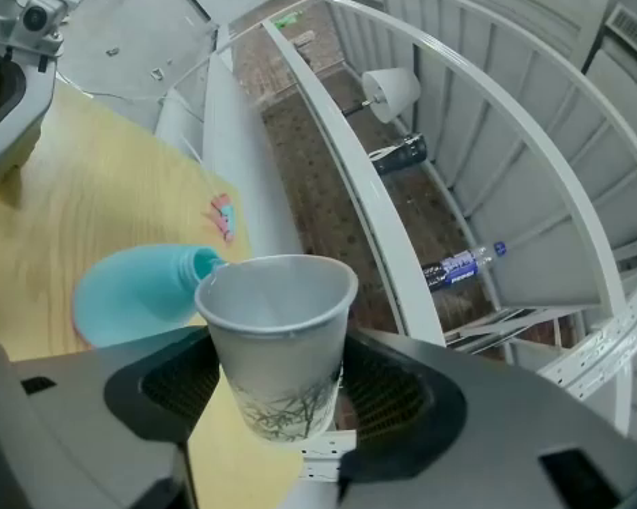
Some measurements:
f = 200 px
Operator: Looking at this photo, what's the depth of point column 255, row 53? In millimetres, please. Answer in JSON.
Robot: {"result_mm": 1822}
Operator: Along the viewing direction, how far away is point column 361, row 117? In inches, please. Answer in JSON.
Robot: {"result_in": 46.8}
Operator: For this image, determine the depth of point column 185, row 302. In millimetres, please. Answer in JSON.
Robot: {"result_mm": 100}
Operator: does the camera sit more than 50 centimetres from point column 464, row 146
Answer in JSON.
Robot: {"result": true}
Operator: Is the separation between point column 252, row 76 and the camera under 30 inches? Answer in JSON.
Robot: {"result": false}
